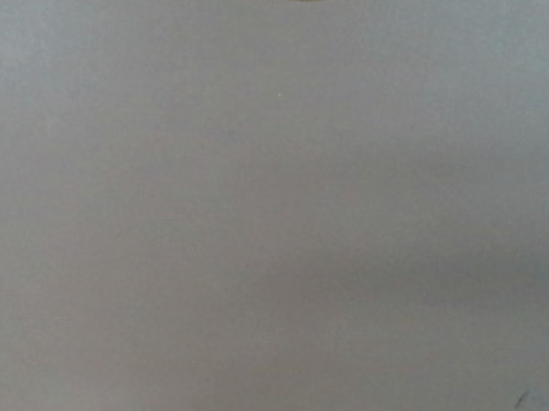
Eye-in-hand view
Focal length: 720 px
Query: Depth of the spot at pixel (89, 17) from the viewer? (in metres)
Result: 0.586 metres.
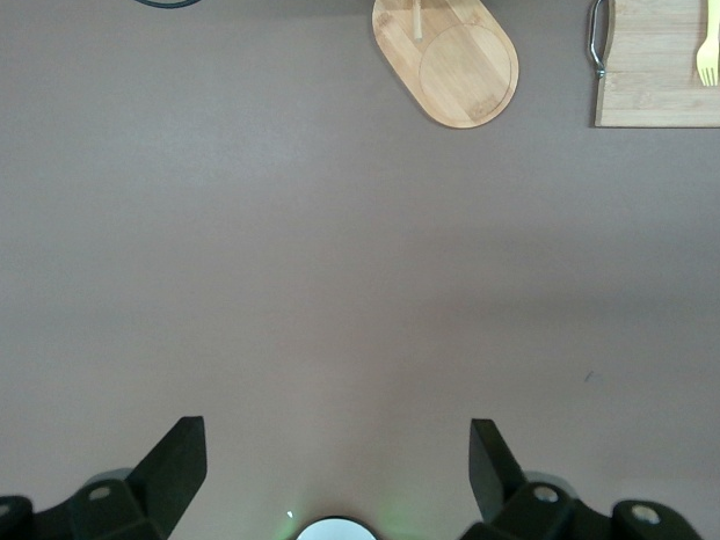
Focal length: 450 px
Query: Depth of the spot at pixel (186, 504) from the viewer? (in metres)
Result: 0.133 metres.
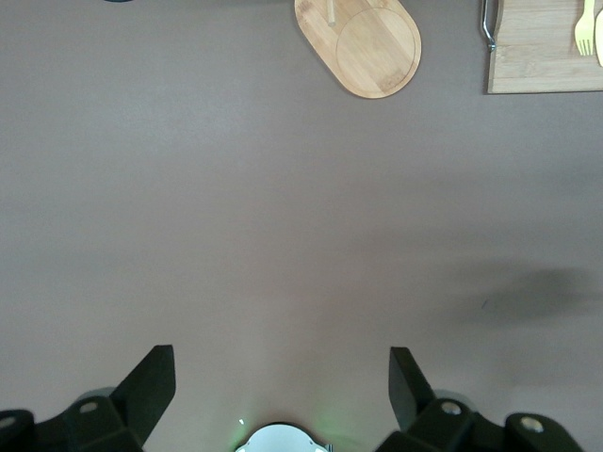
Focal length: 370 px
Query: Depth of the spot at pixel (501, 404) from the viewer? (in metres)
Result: 0.702 metres.
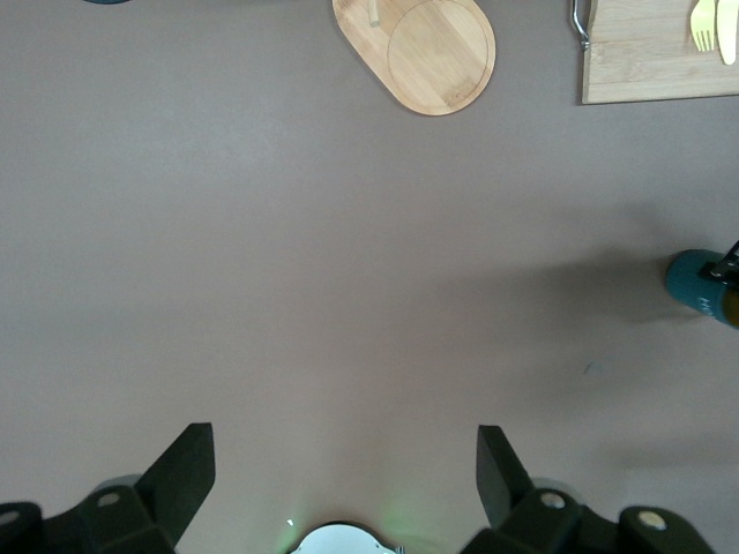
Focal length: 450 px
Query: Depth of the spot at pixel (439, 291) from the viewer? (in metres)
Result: 0.617 metres.
